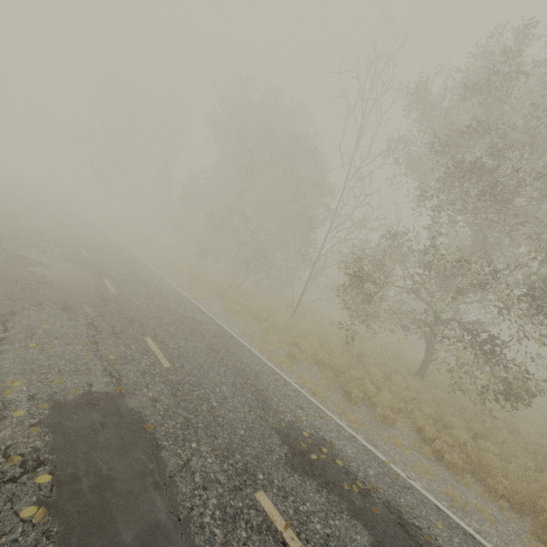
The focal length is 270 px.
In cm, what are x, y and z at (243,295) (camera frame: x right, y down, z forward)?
(-199, 143, 1792)

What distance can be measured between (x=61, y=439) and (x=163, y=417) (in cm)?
148

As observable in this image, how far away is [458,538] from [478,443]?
542 centimetres

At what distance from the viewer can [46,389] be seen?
4.64m

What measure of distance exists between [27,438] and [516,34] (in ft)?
59.8

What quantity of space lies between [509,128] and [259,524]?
43.7 feet

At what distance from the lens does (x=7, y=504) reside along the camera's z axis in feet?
9.71

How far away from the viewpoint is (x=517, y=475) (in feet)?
26.4

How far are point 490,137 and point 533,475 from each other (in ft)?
37.7

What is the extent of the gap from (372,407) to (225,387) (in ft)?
17.8

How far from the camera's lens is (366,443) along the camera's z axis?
668 cm

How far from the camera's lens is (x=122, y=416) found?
181 inches

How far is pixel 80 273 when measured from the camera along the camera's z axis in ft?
35.1

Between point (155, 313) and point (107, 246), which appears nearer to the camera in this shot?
point (155, 313)

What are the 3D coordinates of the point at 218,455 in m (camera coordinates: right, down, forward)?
(-0.91, 3.01, 4.52)

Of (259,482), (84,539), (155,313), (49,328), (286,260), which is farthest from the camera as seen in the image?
(286,260)

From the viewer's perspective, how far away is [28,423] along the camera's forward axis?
12.9 ft

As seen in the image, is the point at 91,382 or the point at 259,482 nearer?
the point at 259,482

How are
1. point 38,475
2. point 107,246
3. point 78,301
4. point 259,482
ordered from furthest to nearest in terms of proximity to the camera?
point 107,246
point 78,301
point 259,482
point 38,475

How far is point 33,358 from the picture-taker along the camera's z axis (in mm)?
5254

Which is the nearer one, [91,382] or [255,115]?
[91,382]

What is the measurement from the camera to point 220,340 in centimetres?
936
